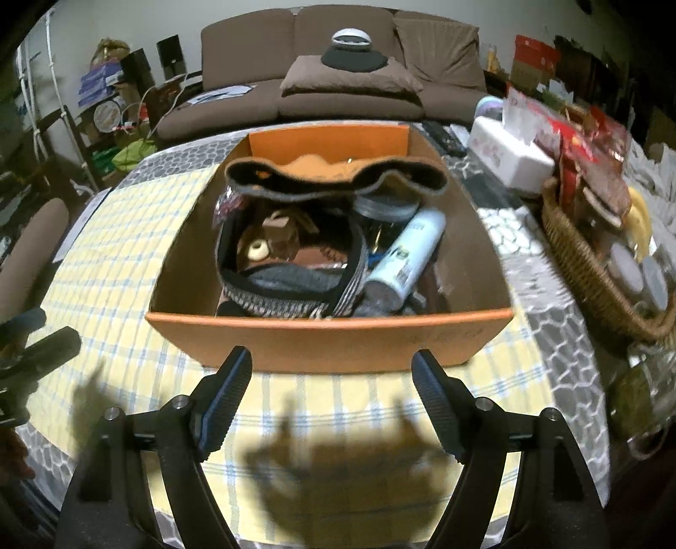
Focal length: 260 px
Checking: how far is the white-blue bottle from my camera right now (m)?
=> 0.19m.
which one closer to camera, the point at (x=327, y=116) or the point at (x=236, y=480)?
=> The point at (x=236, y=480).
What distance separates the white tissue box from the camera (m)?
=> 0.31m.
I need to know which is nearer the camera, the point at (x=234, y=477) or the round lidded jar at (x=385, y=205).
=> The point at (x=234, y=477).
